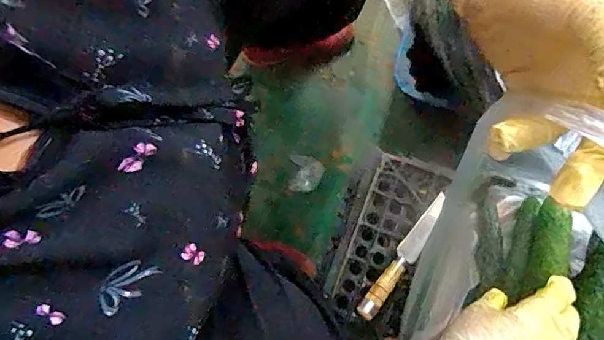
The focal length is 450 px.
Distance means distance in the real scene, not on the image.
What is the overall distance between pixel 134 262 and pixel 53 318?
43 mm

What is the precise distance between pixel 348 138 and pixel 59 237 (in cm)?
72.6

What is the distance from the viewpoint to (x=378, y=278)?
59.7 cm

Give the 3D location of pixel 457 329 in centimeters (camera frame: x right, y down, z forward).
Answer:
(13.1, 13.4, 37.8)

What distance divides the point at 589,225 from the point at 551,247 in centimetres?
11.8

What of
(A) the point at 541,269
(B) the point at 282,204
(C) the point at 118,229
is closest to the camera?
(C) the point at 118,229

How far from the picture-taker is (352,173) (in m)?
0.866

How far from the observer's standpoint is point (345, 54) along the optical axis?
35.82 inches

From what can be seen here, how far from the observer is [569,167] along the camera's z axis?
24.6cm

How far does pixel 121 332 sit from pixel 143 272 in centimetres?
2.9

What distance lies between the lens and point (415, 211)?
0.631 m

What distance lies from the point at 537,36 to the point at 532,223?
315 mm

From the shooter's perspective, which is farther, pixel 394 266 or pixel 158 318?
pixel 394 266

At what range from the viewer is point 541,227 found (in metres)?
0.475

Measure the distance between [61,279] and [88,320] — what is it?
22 millimetres

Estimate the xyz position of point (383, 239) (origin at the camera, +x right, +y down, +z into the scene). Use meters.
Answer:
(0.115, 0.097, 0.629)

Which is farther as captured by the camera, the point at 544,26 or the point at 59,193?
the point at 544,26

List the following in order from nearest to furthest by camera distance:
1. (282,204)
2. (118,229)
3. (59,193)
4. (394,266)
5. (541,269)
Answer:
1. (59,193)
2. (118,229)
3. (541,269)
4. (394,266)
5. (282,204)

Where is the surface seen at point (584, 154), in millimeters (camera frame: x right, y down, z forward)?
(157, -9, 249)

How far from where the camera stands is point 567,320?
0.392 meters

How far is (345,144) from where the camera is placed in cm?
88.4

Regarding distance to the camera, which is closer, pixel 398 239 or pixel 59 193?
pixel 59 193

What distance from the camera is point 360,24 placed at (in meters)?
0.912
